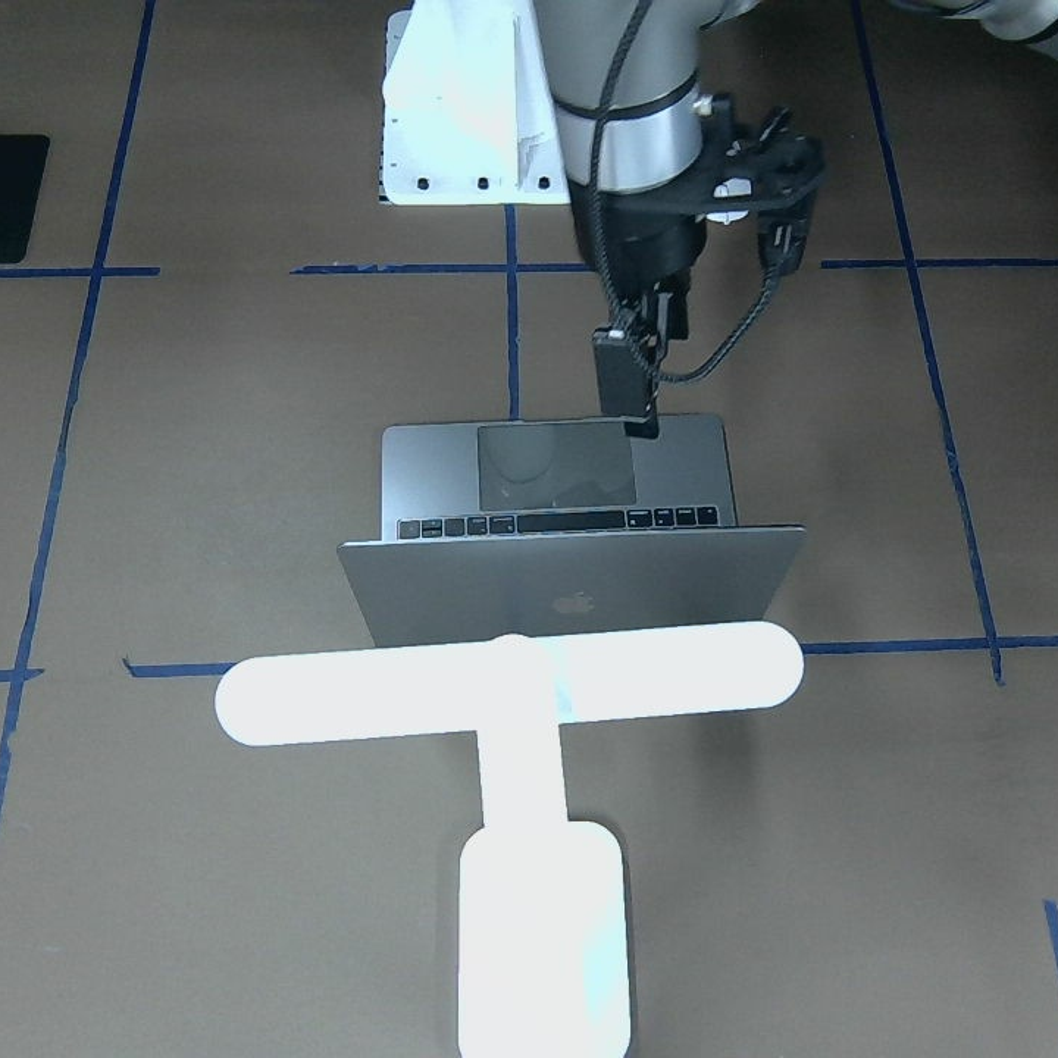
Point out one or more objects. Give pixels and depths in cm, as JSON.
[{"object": "grey laptop", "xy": [510, 525], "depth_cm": 87.5}, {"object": "blue tape line", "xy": [513, 331], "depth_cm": 96.5}, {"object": "white desk lamp", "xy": [544, 945], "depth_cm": 42.7}]
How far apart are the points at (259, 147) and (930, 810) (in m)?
0.90
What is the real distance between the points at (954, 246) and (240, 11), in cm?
81.4
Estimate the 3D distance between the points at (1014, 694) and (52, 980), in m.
0.77
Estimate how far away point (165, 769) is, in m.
0.79
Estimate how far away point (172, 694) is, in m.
0.81
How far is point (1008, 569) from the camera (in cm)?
88.9
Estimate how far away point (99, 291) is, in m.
0.97
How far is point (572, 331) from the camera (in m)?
0.97
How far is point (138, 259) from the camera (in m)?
0.98
